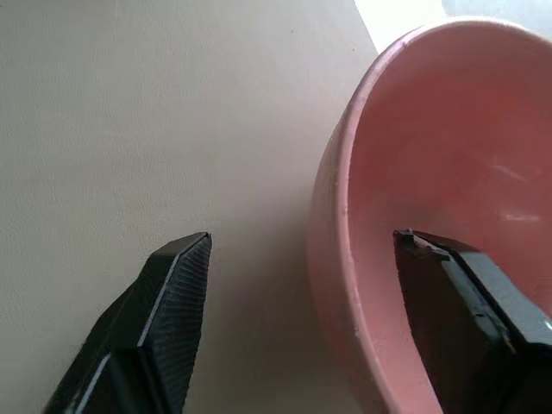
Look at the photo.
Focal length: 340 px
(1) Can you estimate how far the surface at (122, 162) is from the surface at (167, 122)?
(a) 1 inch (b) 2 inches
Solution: a
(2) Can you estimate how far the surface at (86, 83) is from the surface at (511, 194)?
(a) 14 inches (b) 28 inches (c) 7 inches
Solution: c
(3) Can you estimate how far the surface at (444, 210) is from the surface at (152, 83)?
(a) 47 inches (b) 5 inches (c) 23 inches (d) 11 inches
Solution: b
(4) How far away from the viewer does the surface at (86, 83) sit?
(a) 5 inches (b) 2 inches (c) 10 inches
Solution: a
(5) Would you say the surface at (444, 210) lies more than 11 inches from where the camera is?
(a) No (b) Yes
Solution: a
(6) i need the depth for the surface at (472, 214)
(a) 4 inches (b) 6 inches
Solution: b
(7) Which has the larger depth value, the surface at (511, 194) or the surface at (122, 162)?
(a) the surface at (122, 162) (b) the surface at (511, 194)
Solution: b
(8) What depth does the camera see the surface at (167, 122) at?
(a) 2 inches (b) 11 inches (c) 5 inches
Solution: c
